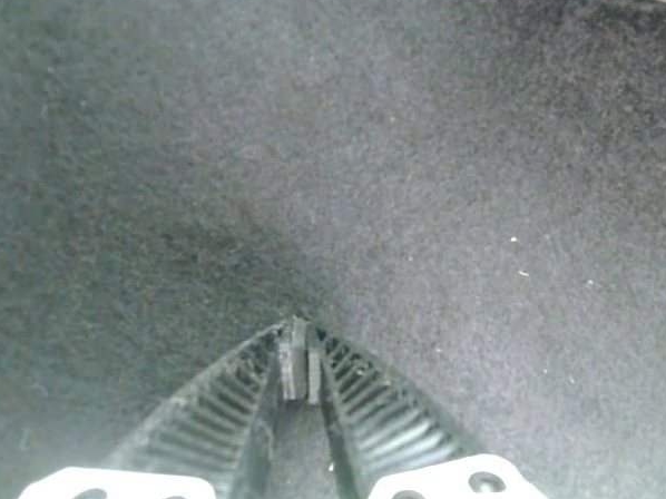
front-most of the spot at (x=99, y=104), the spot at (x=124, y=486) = spot at (x=124, y=486)
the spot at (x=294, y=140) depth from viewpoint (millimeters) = 167
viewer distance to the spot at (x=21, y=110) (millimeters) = 156
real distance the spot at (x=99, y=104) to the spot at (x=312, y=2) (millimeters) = 76
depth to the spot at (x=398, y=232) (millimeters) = 171
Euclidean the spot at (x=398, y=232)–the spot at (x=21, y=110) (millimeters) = 123
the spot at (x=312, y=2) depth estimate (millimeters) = 167
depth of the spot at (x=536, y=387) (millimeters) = 174
